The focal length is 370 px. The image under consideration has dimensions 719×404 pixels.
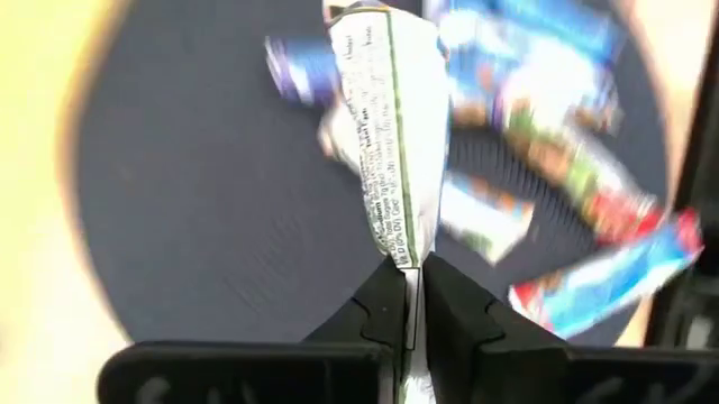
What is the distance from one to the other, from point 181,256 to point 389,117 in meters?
0.17

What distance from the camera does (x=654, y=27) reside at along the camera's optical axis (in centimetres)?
27.4

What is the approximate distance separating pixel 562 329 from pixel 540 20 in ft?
0.63

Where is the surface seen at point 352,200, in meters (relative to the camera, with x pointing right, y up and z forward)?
(-0.006, 0.003, 0.226)

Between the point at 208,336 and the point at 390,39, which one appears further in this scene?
the point at 208,336

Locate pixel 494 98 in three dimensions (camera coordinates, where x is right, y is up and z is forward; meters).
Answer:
(0.081, 0.066, 0.222)

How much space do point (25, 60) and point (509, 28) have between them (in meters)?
0.28

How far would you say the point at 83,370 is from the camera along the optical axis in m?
0.20

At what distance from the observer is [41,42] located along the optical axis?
20.4 centimetres

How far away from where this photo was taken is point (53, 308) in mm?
197

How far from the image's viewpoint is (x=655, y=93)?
0.27 metres

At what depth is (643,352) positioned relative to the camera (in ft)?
0.11

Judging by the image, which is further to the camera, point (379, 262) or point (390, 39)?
point (379, 262)

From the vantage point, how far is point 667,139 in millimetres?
266

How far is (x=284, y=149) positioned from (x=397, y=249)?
0.15 meters

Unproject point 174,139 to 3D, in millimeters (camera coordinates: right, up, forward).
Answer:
(-110, 39, 212)

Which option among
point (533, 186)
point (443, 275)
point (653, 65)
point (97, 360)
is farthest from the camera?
point (653, 65)

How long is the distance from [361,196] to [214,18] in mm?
142

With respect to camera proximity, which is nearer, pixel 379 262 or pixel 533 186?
pixel 379 262

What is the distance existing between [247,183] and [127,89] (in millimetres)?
88

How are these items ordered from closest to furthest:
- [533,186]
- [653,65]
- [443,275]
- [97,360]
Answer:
[443,275]
[97,360]
[533,186]
[653,65]

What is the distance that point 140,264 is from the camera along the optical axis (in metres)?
0.20

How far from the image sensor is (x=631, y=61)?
26.4 centimetres
